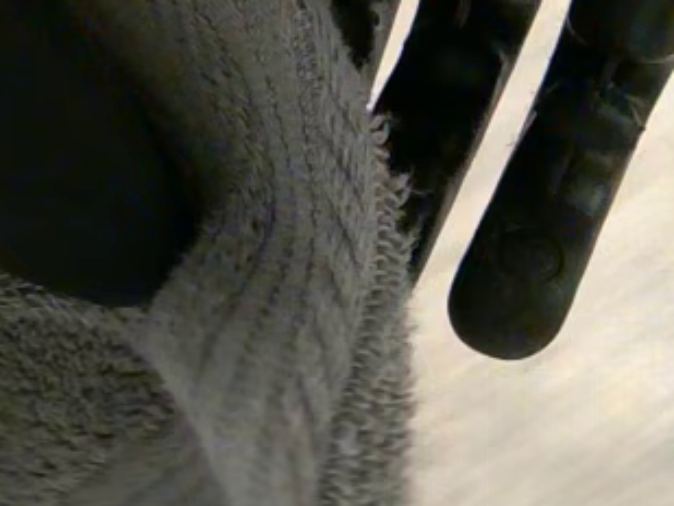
**Question:** Say the depth of the point at (596,415). Answer in millimetres.
**Answer:** In this image, the depth of the point at (596,415) is roughly 613 millimetres.

**Question:** need distance the point at (631,435) to the point at (648,413)
Answer in millimetres.
**Answer:** The real-world distance between the point at (631,435) and the point at (648,413) is approximately 20 millimetres.

**Question:** What is the depth value of the point at (483,428) (millimetres)?
**Answer:** The distance from the camera to the point at (483,428) is 613 millimetres.

**Question:** how far away is the point at (657,212) from the camera in this shot
Answer in millimetres.
**Answer:** The estimated depth of the point at (657,212) from the camera is 679 millimetres.

**Question:** So how far away from us is the point at (576,415) in this picture (millimetres)?
**Answer:** The estimated depth of the point at (576,415) from the camera is 613 millimetres.

**Question:** What's the camera's distance to the point at (627,402) (millimetres)?
**Answer:** The z-distance from the camera to the point at (627,402) is 616 millimetres.

**Question:** Work out how far the point at (631,435) is from the camera's viewpoint. Answer in millimetres.
**Answer:** The point at (631,435) sits 605 millimetres from the camera.

